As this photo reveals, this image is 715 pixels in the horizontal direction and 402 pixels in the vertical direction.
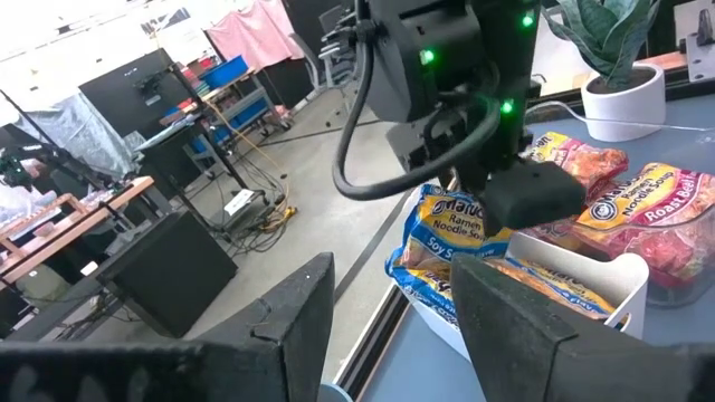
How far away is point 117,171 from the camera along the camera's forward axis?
8.935 feet

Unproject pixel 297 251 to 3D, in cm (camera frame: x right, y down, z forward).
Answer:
(-42.4, 31.9, 244.3)

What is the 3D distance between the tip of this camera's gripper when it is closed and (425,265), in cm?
24.1

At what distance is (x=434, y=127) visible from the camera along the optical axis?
0.25 m

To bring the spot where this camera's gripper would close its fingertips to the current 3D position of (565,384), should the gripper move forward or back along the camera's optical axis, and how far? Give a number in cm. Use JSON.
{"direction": "back", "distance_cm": 5.3}

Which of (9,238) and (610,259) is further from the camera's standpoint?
(9,238)

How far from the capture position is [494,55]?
236mm

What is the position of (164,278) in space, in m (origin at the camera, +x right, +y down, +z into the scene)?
(-1.190, 0.451, 2.184)

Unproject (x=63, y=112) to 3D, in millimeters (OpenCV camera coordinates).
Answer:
(-2760, -856, 3318)

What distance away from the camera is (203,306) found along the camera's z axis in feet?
7.75

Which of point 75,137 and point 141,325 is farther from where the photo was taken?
point 75,137

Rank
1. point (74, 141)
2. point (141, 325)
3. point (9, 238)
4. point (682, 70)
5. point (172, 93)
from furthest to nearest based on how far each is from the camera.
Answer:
point (74, 141)
point (172, 93)
point (141, 325)
point (9, 238)
point (682, 70)

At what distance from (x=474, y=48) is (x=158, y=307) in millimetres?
2414

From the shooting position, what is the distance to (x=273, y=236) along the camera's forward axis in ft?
9.17

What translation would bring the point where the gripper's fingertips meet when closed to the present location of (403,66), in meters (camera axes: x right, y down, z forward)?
(0.013, -0.094, 0.088)

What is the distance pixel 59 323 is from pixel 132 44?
3756mm

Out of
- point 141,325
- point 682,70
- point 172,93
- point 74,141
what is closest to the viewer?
point 682,70

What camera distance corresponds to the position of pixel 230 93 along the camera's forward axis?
4680 mm

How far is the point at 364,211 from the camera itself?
2.46m

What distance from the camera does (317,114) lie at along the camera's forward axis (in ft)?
16.64

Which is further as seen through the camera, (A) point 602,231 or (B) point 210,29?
(B) point 210,29

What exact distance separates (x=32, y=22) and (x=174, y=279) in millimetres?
3707

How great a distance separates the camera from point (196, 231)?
2.36 meters

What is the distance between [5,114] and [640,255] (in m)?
4.21

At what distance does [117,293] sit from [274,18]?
4.43 m

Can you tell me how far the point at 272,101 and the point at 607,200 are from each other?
5.27m

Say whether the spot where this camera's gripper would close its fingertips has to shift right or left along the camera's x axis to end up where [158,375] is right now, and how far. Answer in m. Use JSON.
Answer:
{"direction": "left", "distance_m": 0.030}
